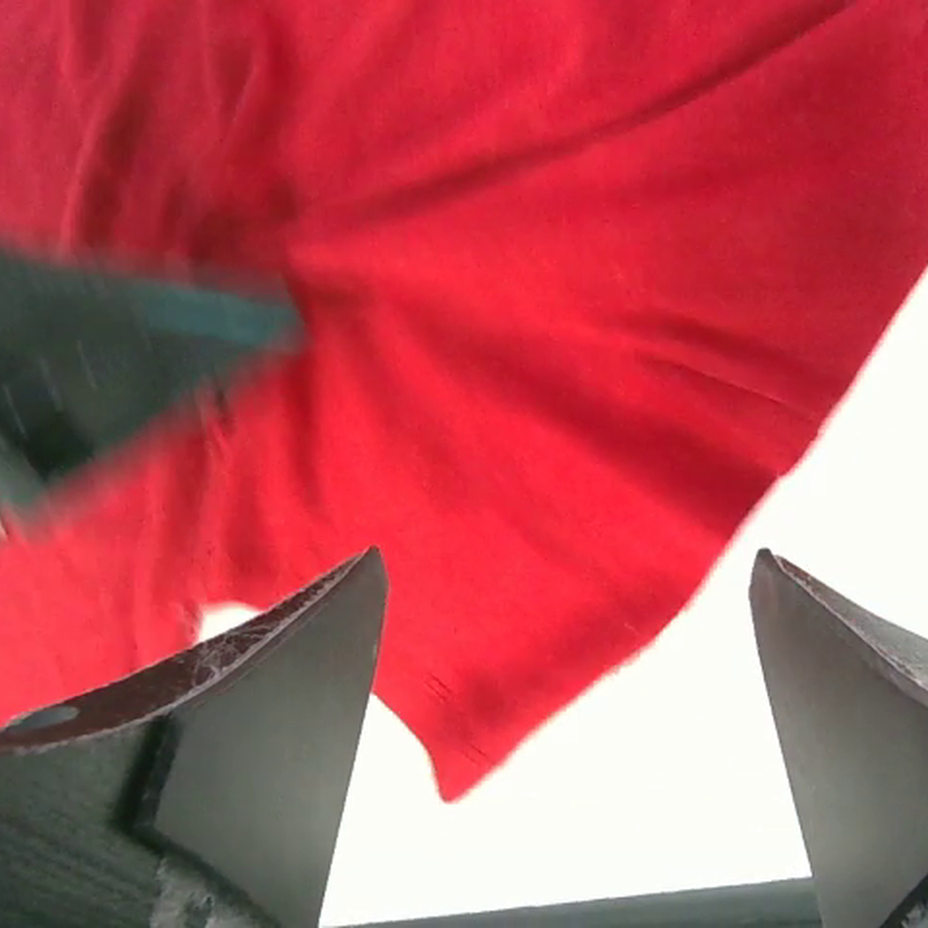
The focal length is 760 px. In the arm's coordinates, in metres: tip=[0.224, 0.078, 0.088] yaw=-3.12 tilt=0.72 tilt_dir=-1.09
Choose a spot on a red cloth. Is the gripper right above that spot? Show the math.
Red cloth: pixel (592, 242)
Spot straight below the gripper: (664, 478)
Offset right in the image ~ -0.021 m
Offset up in the image ~ 0.065 m
Image right, in the arm's axes = (cos(yaw), sin(yaw)) = (cos(-3.12), sin(-3.12)) = (-1.000, -0.022)
Image up, in the arm's axes = (-sin(yaw), cos(yaw)) = (0.022, -1.000)
Move = offset right * image right + offset up * image up = -0.021 * (-1.000, -0.022) + 0.065 * (0.022, -1.000) = (0.022, -0.065) m
New position = tip + move = (0.224, 0.078) + (0.022, -0.065) = (0.246, 0.013) m
Length of the move = sqrt(0.022**2 + (-0.065)**2) = 0.069 m
Lined up (within 0.02 m)? 0.069 >= 0.02, so no
